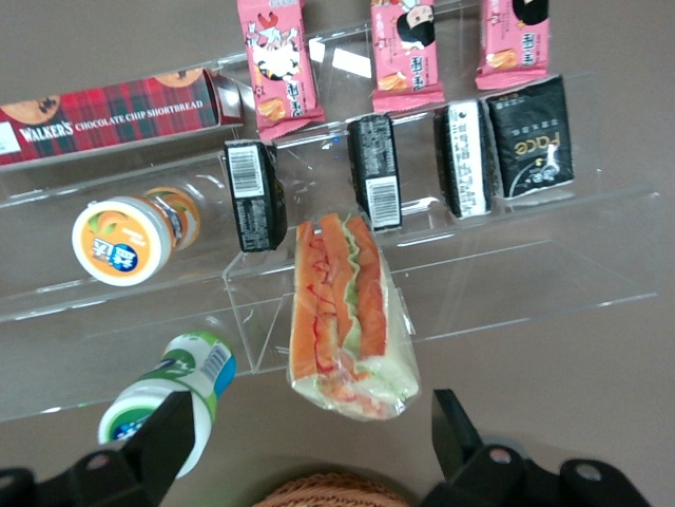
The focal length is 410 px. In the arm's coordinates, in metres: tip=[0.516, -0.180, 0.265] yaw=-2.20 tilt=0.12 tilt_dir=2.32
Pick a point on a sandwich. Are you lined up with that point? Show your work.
Sandwich: pixel (343, 317)
Going straight down, the gripper lands at: (321, 357)
Offset right in the image ~ 0.009 m
Offset up in the image ~ 0.011 m
Image right, in the arm's axes = (cos(yaw), sin(yaw)) = (cos(-2.20), sin(-2.20)) = (-0.589, -0.808)
Image up, in the arm's axes = (-sin(yaw), cos(yaw)) = (0.808, -0.589)
Move = offset right * image right + offset up * image up = 0.009 * (-0.589, -0.808) + 0.011 * (0.808, -0.589) = (0.004, -0.014) m
Target = tip + move = (0.516, -0.180) + (0.004, -0.014) = (0.520, -0.194) m
Distance to move = sqrt(0.004**2 + (-0.014)**2) = 0.015 m
Lined up (within 0.02 m)? 0.015 < 0.02, so yes
